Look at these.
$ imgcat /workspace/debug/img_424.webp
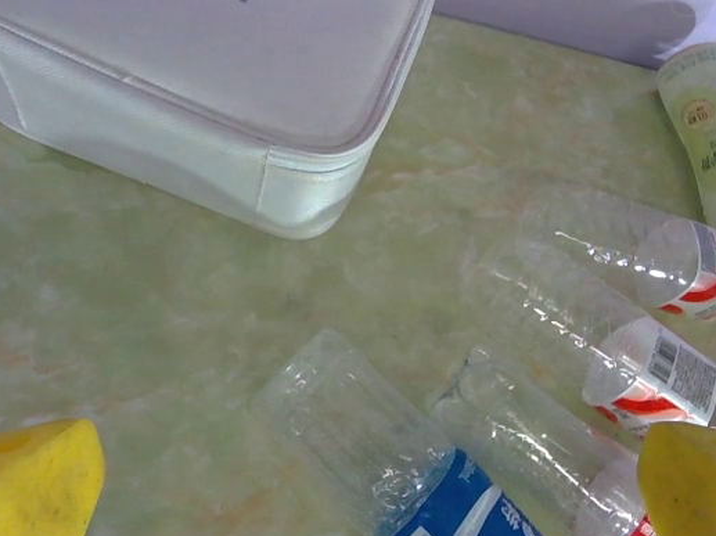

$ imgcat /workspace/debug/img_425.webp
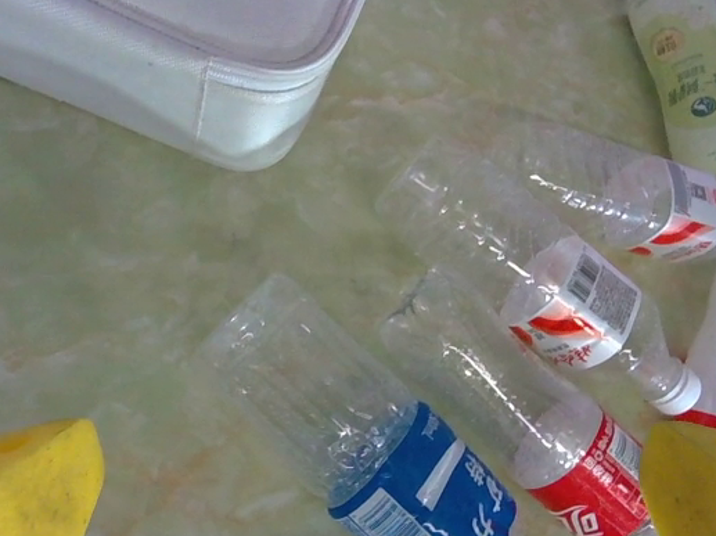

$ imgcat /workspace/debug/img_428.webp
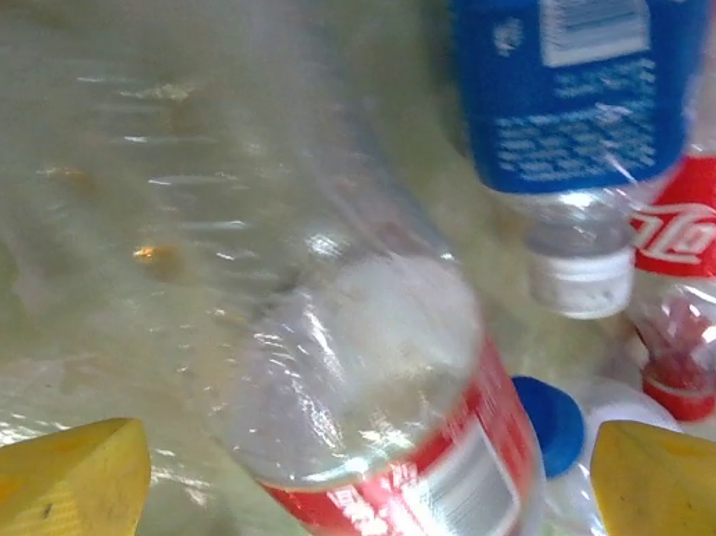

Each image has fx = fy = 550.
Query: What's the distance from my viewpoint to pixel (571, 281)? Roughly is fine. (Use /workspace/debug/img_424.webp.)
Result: 37 cm
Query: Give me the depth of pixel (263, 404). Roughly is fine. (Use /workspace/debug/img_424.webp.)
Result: 32 cm
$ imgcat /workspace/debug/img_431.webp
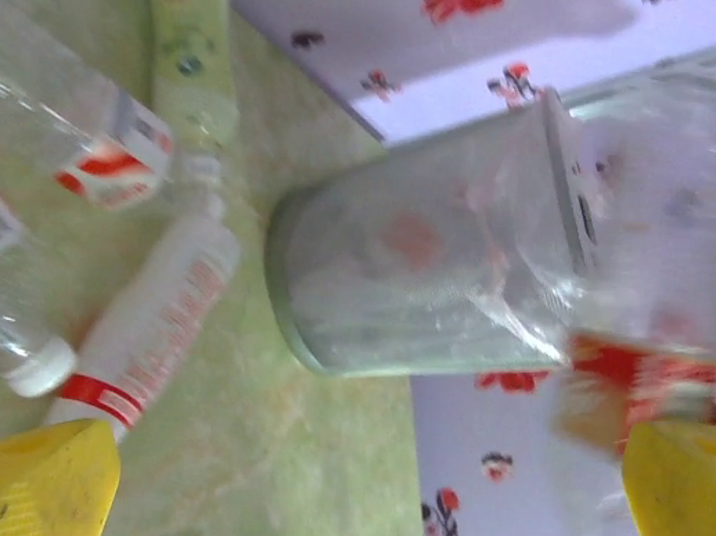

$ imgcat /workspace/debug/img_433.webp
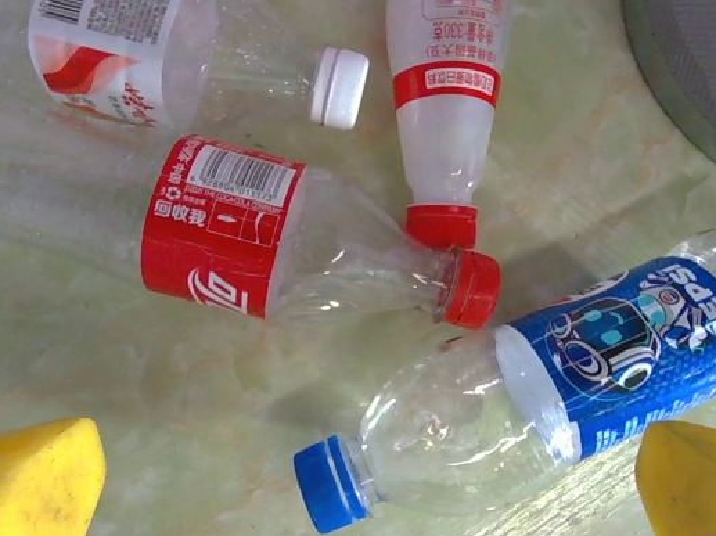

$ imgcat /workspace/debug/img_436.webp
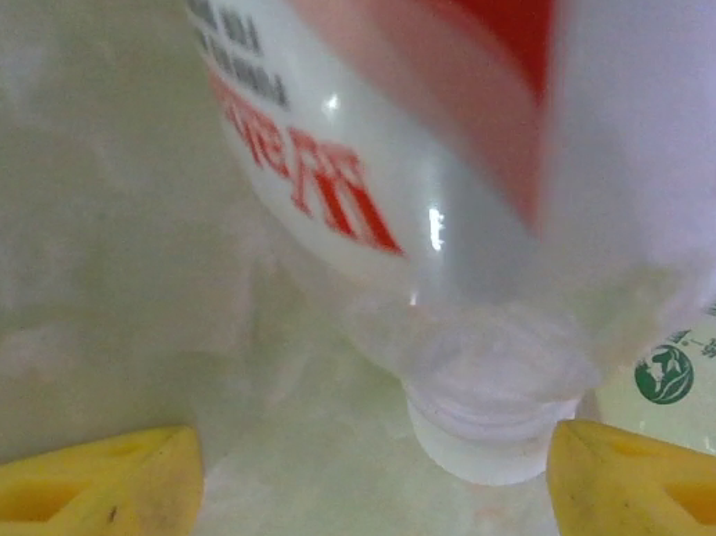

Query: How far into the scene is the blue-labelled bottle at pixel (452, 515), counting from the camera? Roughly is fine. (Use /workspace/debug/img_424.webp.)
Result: 26 cm
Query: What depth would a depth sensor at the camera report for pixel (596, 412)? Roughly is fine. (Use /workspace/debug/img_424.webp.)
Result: 37 cm
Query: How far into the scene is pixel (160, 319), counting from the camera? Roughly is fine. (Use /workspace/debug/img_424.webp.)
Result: 32 cm
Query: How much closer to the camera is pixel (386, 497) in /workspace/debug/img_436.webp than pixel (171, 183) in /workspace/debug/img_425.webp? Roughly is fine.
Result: 18 cm
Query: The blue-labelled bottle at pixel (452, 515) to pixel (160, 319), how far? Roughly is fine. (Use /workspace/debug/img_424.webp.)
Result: 19 cm
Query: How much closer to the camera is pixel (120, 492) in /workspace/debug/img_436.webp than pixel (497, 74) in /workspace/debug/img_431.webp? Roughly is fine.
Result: 66 cm
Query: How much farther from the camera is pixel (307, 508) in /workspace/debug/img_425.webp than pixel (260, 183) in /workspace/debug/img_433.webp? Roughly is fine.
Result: 9 cm
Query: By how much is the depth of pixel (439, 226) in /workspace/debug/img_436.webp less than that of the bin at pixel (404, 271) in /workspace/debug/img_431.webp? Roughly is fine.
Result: 38 cm
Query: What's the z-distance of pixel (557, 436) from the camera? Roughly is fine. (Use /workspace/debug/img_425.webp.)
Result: 28 cm
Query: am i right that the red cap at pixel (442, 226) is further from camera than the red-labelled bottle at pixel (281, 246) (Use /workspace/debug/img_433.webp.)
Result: yes
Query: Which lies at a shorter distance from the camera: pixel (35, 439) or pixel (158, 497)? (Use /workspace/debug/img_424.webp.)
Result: pixel (35, 439)
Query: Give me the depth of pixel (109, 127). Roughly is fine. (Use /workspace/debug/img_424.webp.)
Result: 30 cm
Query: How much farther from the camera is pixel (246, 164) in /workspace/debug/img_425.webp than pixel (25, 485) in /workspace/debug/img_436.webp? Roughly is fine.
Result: 24 cm
